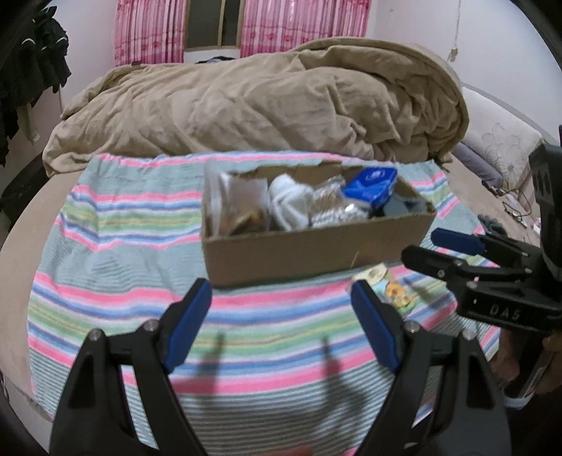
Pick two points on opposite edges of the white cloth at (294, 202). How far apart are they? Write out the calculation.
Actual size ≈ 3.6 cm
Opposite edges: (271, 200), (310, 205)
Size in the image = √((310 − 271)² + (205 − 200)²) = 39 px
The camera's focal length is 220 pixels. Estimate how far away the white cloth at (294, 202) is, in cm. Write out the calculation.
Distance from the camera = focal length × actual size ÷ size in the image = 220 × 3.6 ÷ 39 = 20.3 cm
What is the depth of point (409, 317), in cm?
18.6
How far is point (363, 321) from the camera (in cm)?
9.5
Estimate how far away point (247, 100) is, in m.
0.373
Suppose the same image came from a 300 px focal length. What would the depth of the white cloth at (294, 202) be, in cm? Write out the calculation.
Distance from the camera = focal length × actual size ÷ size in the image = 300 × 3.6 ÷ 39 = 27.7 cm
